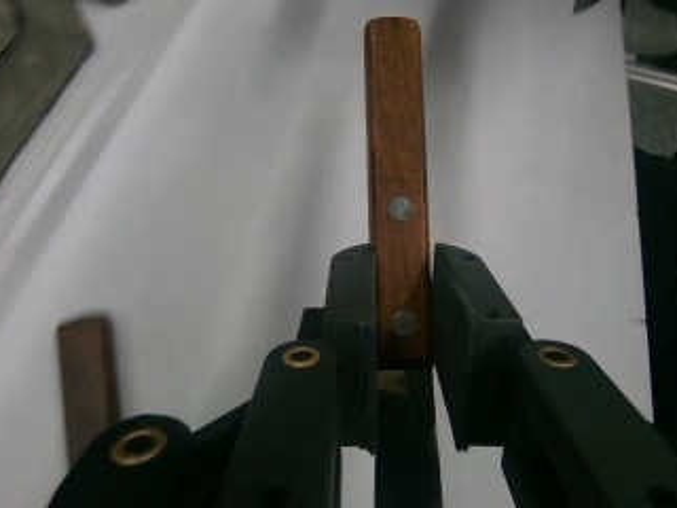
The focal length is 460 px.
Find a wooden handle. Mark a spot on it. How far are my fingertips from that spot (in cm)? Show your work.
Where the fingertips would meet: at (401, 284), depth ≈ 11.4 cm
Wooden handle: at (394, 81), depth ≈ 10.7 cm
Forward = object depth - fingertip depth = 10.7 - 11.4 = -0.7 cm
Right of the fingertips ≈ -0.2 cm
Down from the fingertips ≈ -4.8 cm
Straight-line distance = √(forward² + right² + down²) = √((-0.7)² + (-0.2)² + (-4.8)²) = 4.9 cm
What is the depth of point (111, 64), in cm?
21.1
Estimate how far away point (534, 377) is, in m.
0.064
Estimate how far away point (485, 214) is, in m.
0.196
